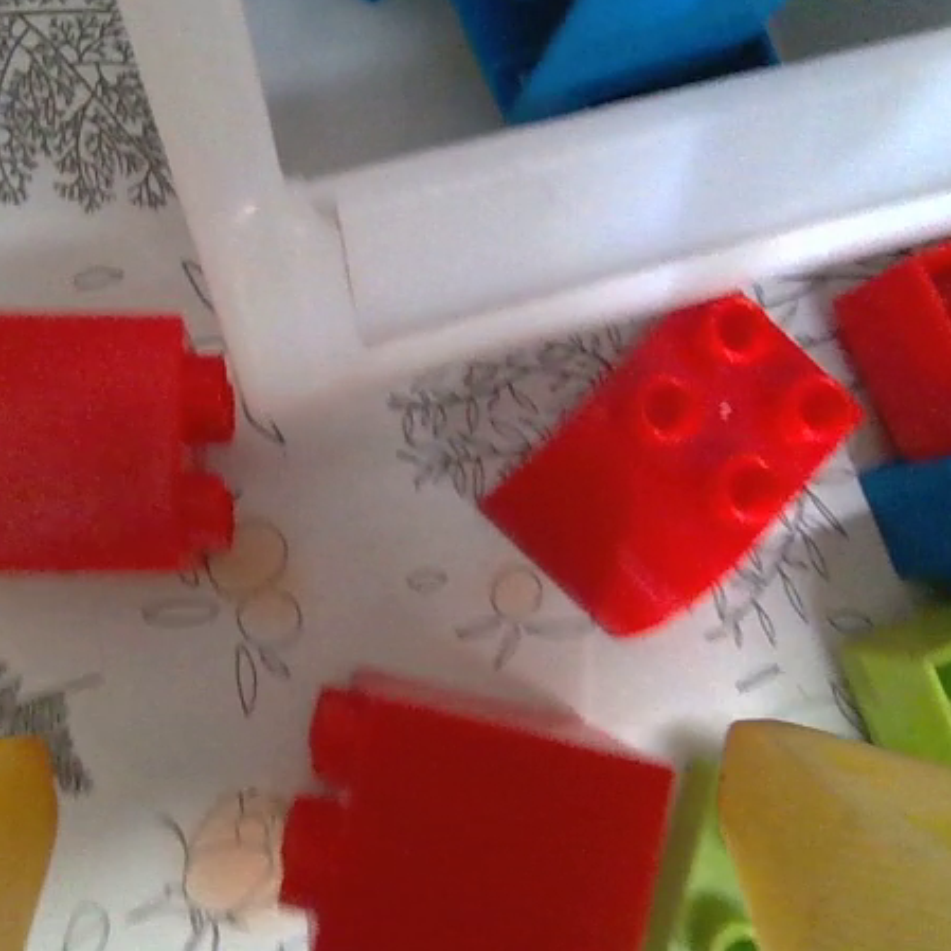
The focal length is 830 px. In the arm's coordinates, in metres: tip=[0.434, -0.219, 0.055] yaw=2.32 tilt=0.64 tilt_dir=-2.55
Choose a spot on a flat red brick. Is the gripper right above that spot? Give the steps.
Flat red brick: at (481, 860)
Where the gripper would land: (382, 766)
Error right in the image ≈ 0.011 m
Error up in the image ≈ -0.012 m
Image right, in the arm's axes = (cos(yaw), sin(yaw)) = (cos(2.32), sin(2.32)) = (-0.681, 0.732)
Image up, in the arm's axes = (-sin(yaw), cos(yaw)) = (-0.732, -0.681)
Move = error right · image right + error up · image up = 0.011 · (-0.681, 0.732) + (-0.012) · (-0.732, -0.681) = (0.001, 0.016) m
Goal = tip + move = (0.434, -0.219) + (0.001, 0.016) = (0.435, -0.203) m
Distance to move = √(0.001² + 0.016²) = 0.016 m
Lined up (within 0.02 m)? 0.016 < 0.02, so yes
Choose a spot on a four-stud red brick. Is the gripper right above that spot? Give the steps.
Four-stud red brick: at (661, 458)
Where the gripper would land: (382, 766)
Error right in the image ≈ 0.041 m
Error up in the image ≈ 0.038 m
Image right, in the arm's axes = (cos(yaw), sin(yaw)) = (cos(2.32), sin(2.32)) = (-0.681, 0.732)
Image up, in the arm's axes = (-sin(yaw), cos(yaw)) = (-0.732, -0.681)
Move = error right · image right + error up · image up = 0.041 · (-0.681, 0.732) + 0.038 · (-0.732, -0.681) = (-0.056, 0.004) m
Goal = tip + move = (0.434, -0.219) + (-0.056, 0.004) = (0.378, -0.215) m
Distance to move = √((-0.056)² + 0.004²) = 0.056 m
Lined up (within 0.02 m)? 0.056 ≥ 0.02, so no
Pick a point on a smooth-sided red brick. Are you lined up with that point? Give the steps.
Smooth-sided red brick: at (24, 445)
Where the gripper would land: (382, 766)
Error right in the image ≈ -0.042 m
Error up in the image ≈ 0.038 m
Image right, in the arm's axes = (cos(yaw), sin(yaw)) = (cos(2.32), sin(2.32)) = (-0.681, 0.732)
Image up, in the arm's axes = (-sin(yaw), cos(yaw)) = (-0.732, -0.681)
Move = error right · image right + error up · image up = -0.042 · (-0.681, 0.732) + 0.038 · (-0.732, -0.681) = (0.001, -0.057) m
Goal = tip + move = (0.434, -0.219) + (0.001, -0.057) = (0.435, -0.276) m
Distance to move = √(0.001² + (-0.057)²) = 0.057 m
Lined up (within 0.02 m)? 0.057 ≥ 0.02, so no
